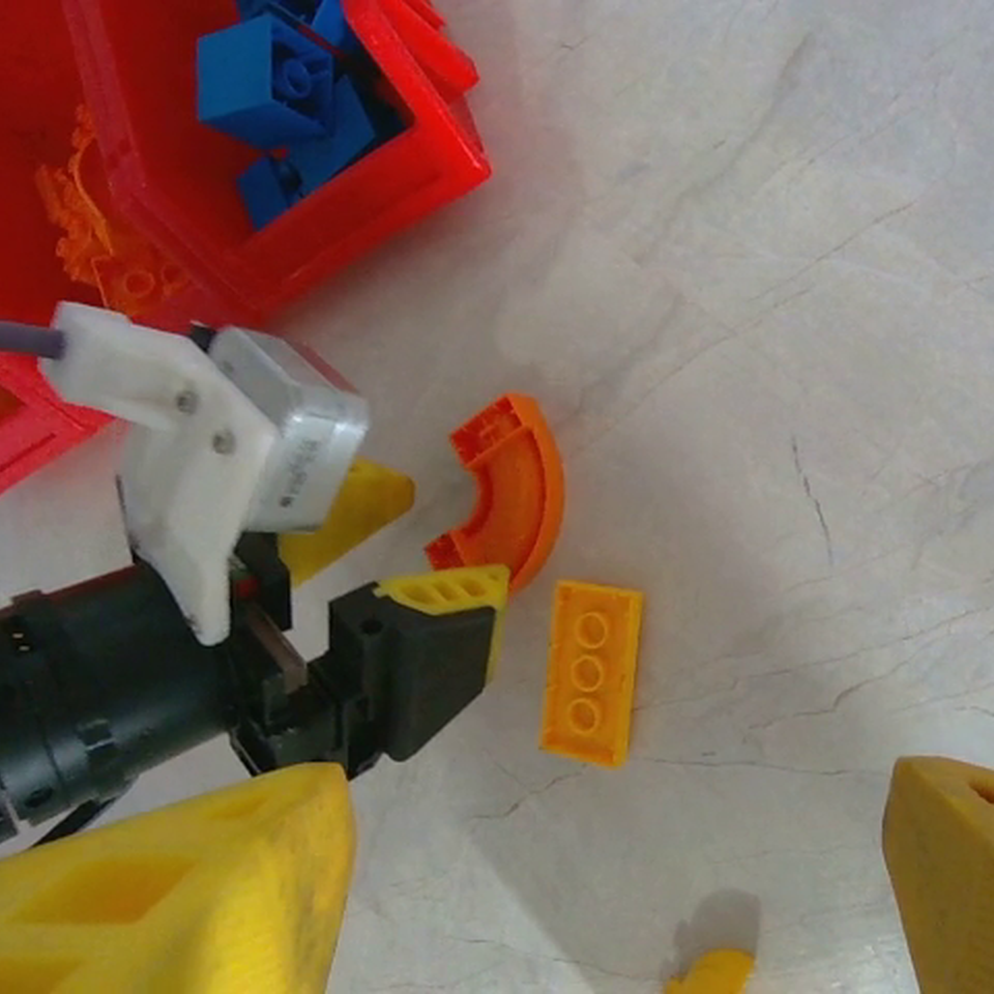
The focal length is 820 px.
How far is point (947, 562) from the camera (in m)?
0.258
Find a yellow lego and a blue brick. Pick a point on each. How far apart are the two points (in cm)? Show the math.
Yellow lego: at (597, 620), depth ≈ 29.8 cm
Blue brick: at (266, 77), depth ≈ 29.2 cm
Offset across the image ≈ 23.1 cm
Depth offset = 29.8 − 29.2 = 0.6 cm
Total distance = √(offset across the image² + depth offset²) = √(23.1² + 0.6²) = 23.1 cm
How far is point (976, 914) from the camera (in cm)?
7.3
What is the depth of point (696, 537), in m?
0.293
